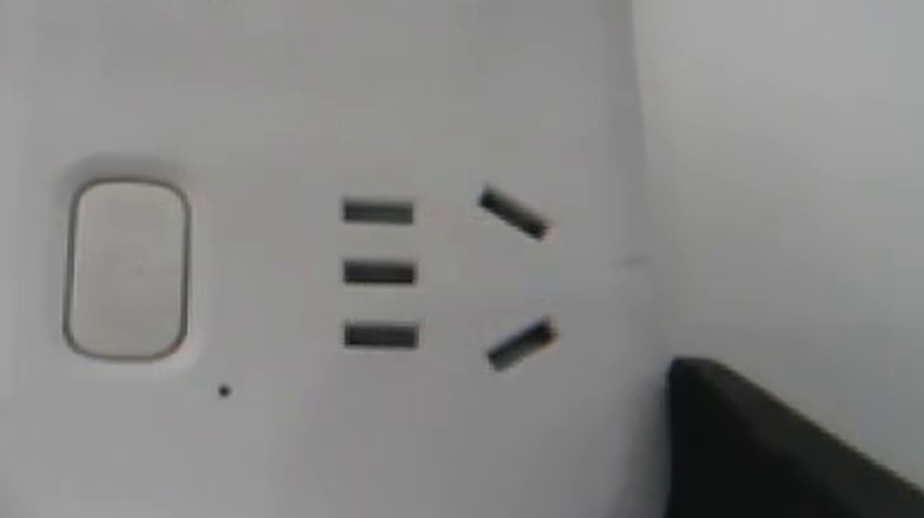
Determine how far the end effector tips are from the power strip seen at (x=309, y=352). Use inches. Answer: 0.8
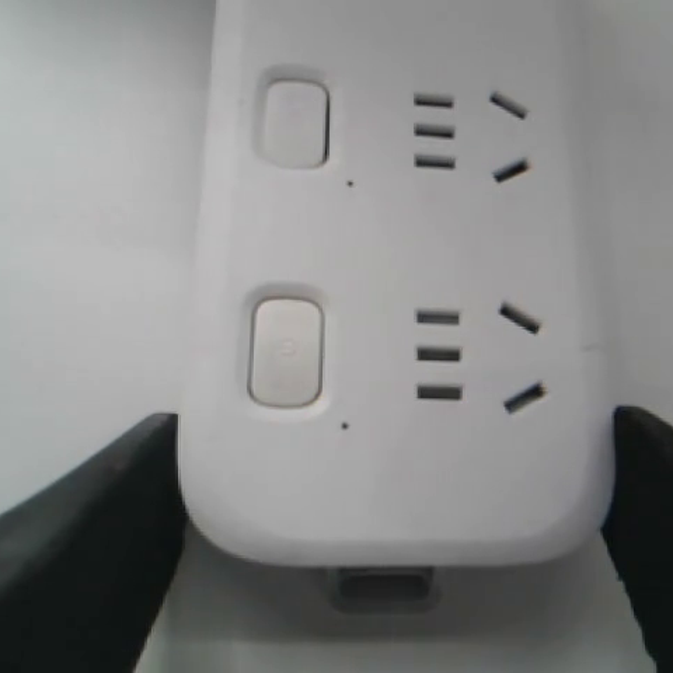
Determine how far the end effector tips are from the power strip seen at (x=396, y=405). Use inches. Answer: 0.8
